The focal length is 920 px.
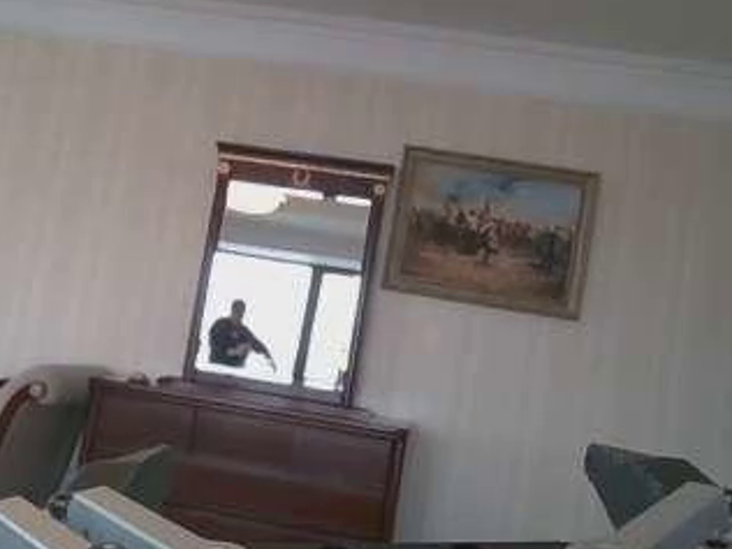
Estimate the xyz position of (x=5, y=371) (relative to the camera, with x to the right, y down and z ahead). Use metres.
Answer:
(-1.499, 0.404, 3.744)

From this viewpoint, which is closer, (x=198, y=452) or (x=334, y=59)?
(x=198, y=452)

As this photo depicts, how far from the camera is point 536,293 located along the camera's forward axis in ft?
12.109

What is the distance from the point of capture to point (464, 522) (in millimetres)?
3616

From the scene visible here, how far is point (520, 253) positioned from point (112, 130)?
178.3 cm

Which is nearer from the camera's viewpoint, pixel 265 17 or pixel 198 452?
pixel 198 452

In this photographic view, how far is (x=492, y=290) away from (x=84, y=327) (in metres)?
1.684

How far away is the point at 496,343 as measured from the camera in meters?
3.681

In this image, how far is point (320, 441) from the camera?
321.2 cm

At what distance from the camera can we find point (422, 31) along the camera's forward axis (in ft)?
12.430

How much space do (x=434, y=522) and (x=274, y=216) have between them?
1.377m

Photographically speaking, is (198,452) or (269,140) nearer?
(198,452)

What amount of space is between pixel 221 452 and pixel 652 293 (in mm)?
1796

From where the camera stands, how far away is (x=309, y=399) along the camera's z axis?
365.1 centimetres

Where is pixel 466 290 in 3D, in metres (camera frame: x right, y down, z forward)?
(0.402, 0.063, 3.703)

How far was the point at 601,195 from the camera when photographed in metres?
3.719

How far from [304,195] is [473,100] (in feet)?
2.633

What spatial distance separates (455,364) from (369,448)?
0.638m

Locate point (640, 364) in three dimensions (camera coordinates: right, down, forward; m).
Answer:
(1.078, 0.354, 3.645)

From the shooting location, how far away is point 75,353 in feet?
12.298

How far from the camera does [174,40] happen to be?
152.00 inches
